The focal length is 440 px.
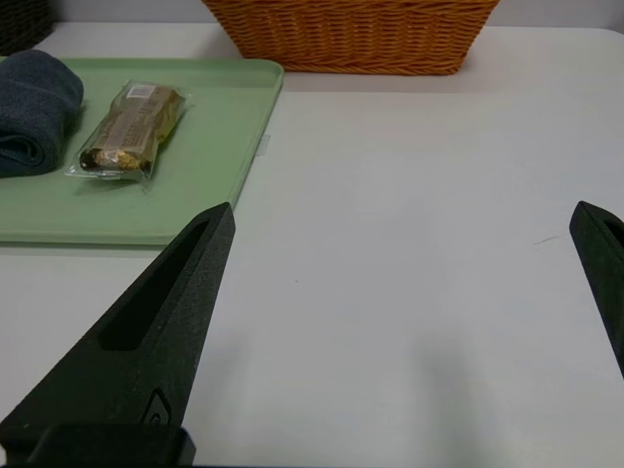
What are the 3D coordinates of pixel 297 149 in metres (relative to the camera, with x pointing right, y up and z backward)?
(-0.011, 0.066, -0.348)

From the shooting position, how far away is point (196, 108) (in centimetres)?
40.6

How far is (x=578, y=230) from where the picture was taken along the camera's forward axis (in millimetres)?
107

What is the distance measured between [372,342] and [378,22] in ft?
1.012

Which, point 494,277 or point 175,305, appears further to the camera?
point 494,277

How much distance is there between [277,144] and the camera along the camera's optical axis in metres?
0.355

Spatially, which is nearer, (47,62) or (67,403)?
(67,403)

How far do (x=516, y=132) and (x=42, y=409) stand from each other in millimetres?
368

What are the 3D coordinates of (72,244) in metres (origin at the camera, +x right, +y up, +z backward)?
(-0.143, -0.006, -0.283)

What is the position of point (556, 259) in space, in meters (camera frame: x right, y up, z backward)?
(0.142, -0.015, -0.241)

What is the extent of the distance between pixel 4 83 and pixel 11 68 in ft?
0.084

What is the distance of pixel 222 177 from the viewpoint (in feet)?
1.069

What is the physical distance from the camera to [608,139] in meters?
0.334

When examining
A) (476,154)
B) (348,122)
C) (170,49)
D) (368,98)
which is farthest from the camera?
(170,49)

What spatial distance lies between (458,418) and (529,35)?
510 millimetres

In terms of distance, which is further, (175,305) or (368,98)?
(368,98)

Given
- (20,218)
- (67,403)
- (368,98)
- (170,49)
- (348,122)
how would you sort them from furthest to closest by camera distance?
(170,49) > (368,98) > (348,122) > (20,218) > (67,403)

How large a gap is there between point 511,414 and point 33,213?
308 millimetres

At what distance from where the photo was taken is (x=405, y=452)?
17.2 centimetres

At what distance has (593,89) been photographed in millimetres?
402

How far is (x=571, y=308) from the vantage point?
0.215 meters

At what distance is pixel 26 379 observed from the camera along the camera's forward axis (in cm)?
21.5

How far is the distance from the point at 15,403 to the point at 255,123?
256 mm
